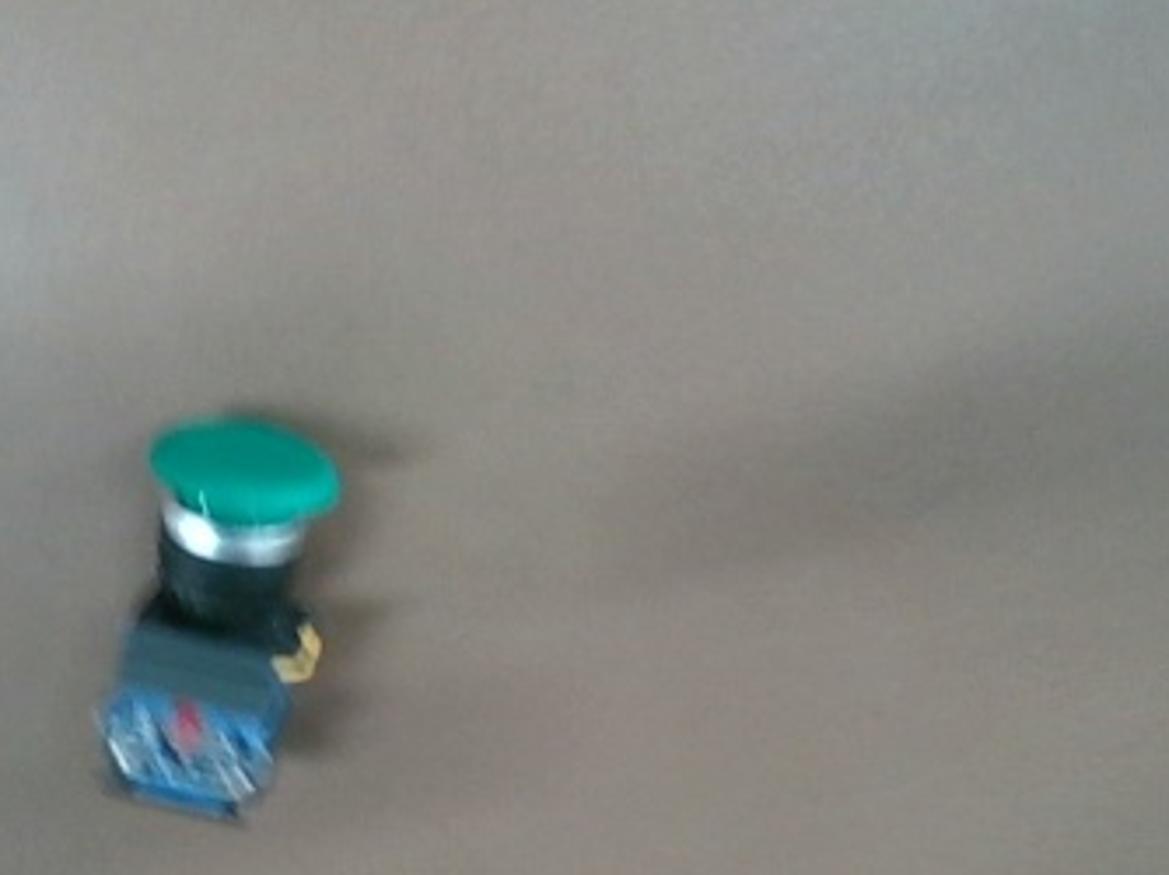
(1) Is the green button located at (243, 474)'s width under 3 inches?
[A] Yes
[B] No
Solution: A
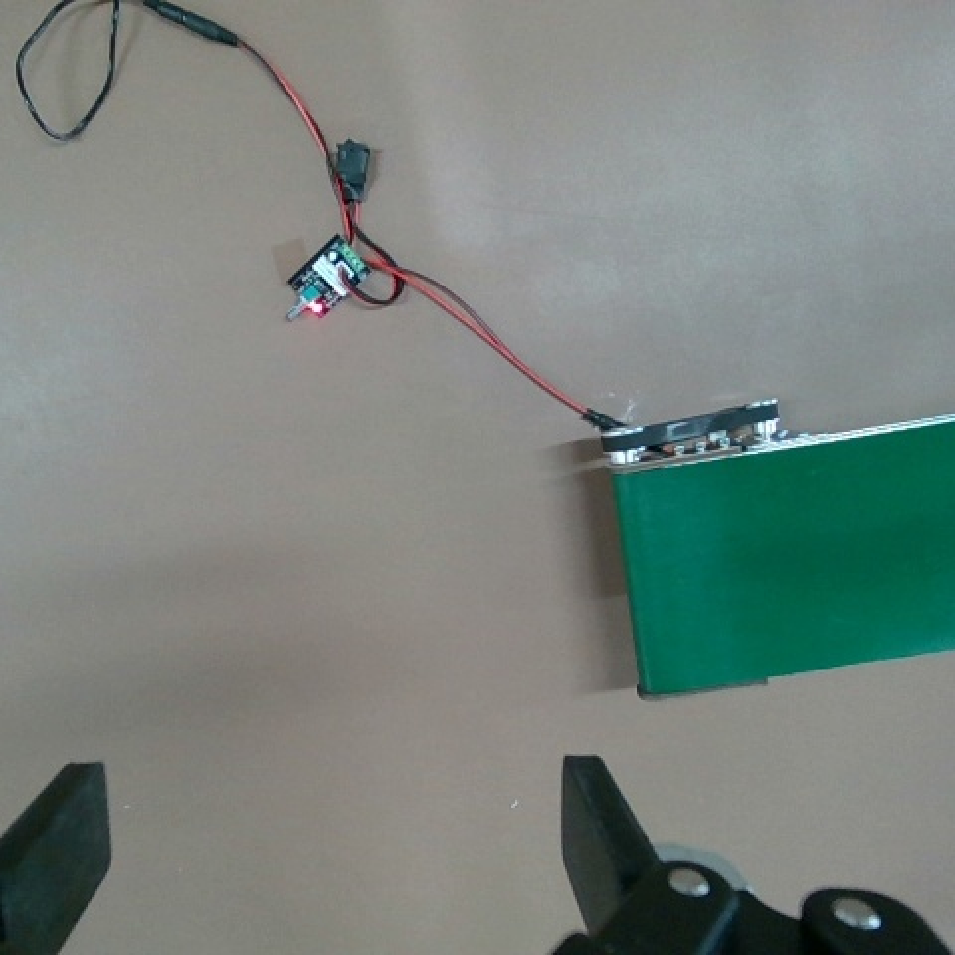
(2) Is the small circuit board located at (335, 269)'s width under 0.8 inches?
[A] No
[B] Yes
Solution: A
